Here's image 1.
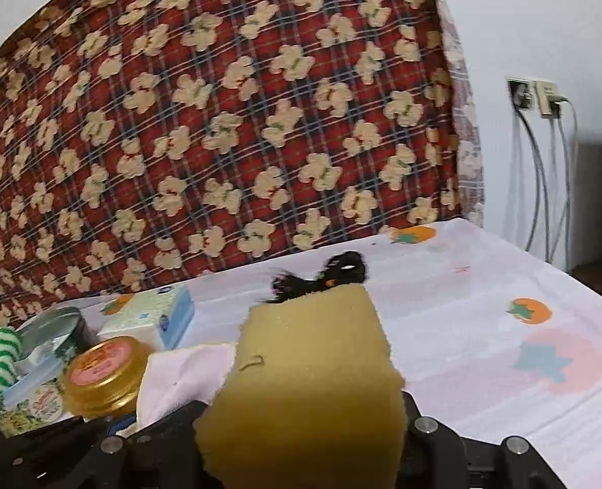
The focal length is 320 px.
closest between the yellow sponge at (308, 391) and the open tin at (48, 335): yellow sponge
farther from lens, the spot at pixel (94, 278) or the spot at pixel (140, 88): spot at pixel (94, 278)
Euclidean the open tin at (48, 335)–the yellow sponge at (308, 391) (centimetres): 60.9
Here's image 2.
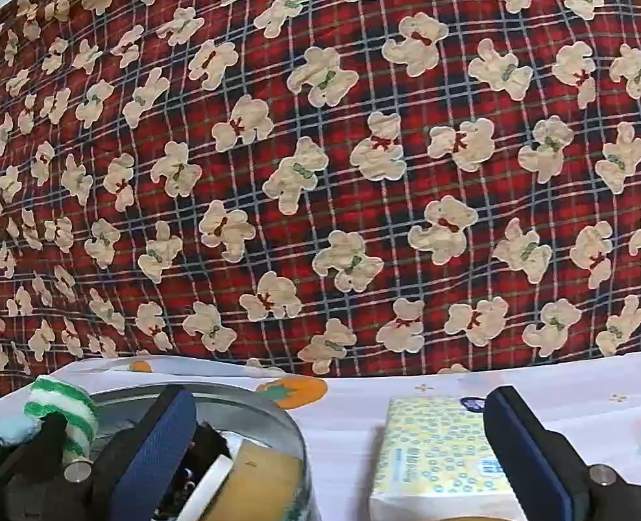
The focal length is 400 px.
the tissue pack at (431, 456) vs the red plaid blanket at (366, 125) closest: tissue pack
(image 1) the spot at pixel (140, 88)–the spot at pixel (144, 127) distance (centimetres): 7.8
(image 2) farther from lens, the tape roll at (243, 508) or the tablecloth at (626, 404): tablecloth
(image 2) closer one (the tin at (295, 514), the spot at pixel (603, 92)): tin at (295, 514)
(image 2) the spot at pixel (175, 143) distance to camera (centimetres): 45.9
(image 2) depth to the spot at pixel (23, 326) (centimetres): 63.8
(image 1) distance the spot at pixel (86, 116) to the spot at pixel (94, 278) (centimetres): 34.5
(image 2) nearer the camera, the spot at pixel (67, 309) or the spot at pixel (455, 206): spot at pixel (455, 206)
